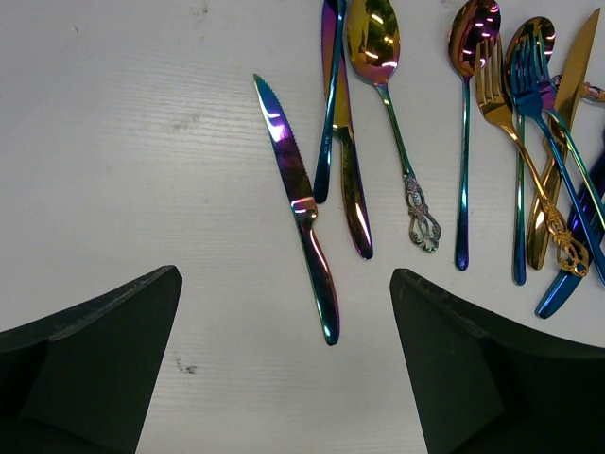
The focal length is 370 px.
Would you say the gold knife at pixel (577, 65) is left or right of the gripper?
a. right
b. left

a.

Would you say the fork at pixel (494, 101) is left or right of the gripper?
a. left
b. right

b.

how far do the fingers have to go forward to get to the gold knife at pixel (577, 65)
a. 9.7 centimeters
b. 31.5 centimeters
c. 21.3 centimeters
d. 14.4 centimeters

c.

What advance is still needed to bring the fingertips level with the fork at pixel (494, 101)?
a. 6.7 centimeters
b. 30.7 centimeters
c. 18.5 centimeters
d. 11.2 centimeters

c.

